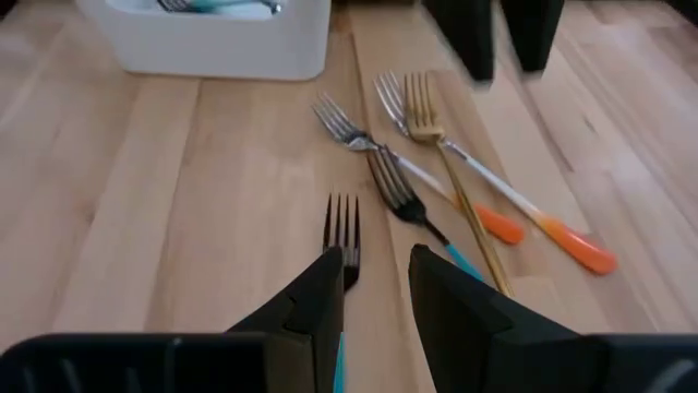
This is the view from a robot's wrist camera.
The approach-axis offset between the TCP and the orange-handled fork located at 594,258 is 0.095 meters.
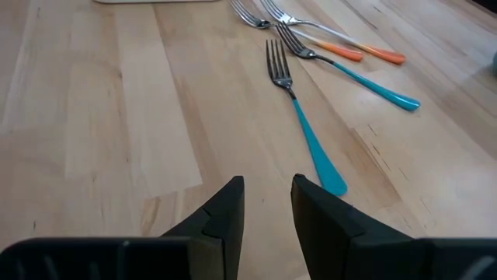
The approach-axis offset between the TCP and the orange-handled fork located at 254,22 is 0.258 meters.
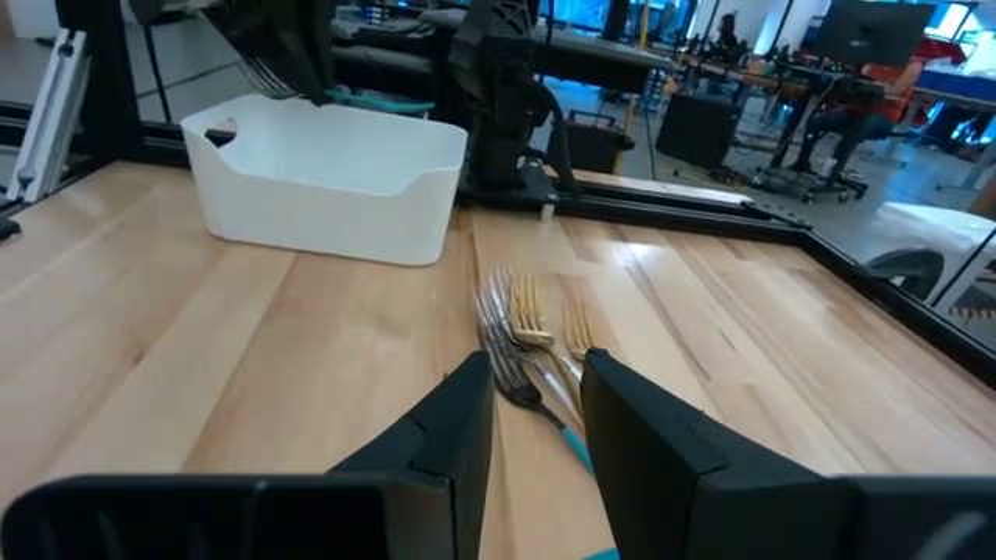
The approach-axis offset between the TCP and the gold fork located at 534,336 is 0.195 meters.
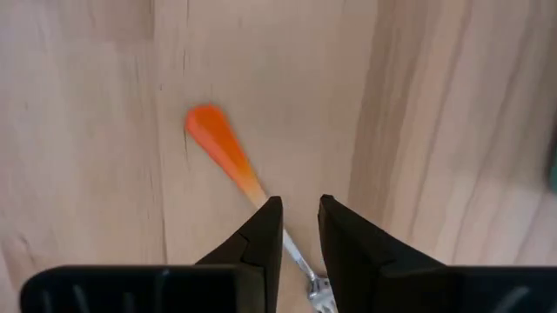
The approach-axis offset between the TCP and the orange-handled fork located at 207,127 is 0.056 meters.
